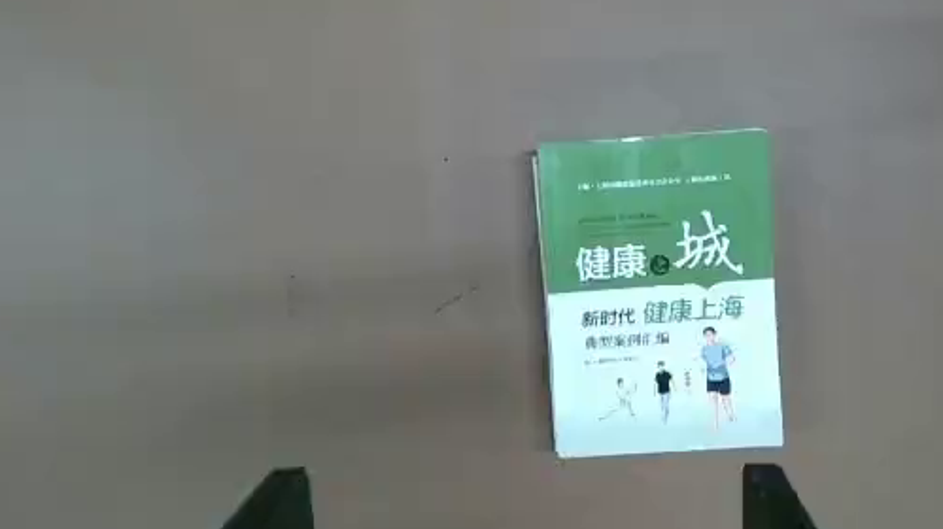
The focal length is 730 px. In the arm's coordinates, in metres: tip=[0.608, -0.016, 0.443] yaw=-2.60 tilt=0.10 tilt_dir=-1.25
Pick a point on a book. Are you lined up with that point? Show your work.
Book: pixel (652, 223)
Where the gripper would land: (553, 274)
Offset right in the image: about 0.075 m
Offset up in the image: about 0.038 m
Image right, in the arm's axes = (cos(yaw), sin(yaw)) = (cos(-2.60), sin(-2.60)) = (-0.857, -0.516)
Image up, in the arm's axes = (-sin(yaw), cos(yaw)) = (0.516, -0.857)
Move = offset right * image right + offset up * image up = 0.075 * (-0.857, -0.516) + 0.038 * (0.516, -0.857) = (-0.045, -0.071) m
New position = tip + move = (0.608, -0.016) + (-0.045, -0.071) = (0.563, -0.087) m
Distance to move = sqrt((-0.045)^2 + (-0.071)^2) = 0.084 m
Lined up (within 0.02 m)? 0.084 >= 0.02, so no
